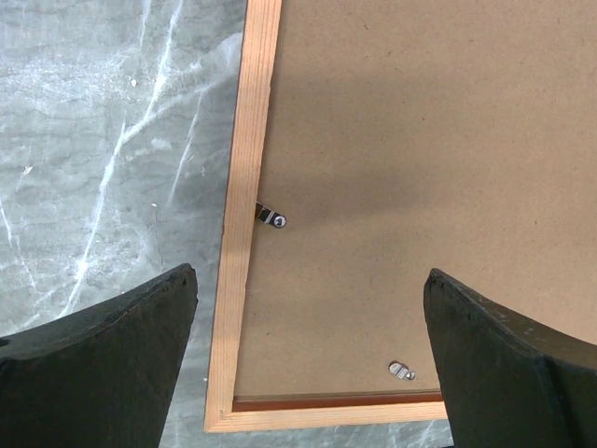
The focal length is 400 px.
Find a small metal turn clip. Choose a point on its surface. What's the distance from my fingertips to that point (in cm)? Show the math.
Where the fingertips would meet: pixel (309, 274), depth ≈ 14.9 cm
Small metal turn clip: pixel (268, 215), depth ≈ 21.3 cm
Ahead = object depth − fingertip depth = 21.3 − 14.9 = 6.4 cm
Right of the fingertips ≈ -2.5 cm
Down from the fingertips ≈ -2.4 cm
Total distance = √(ahead² + right² + down²) = √(6.4² + (-2.5)² + (-2.4)²) = 7.3 cm
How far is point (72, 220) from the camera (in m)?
0.193
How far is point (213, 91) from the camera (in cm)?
19.4
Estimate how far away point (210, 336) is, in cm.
22.9
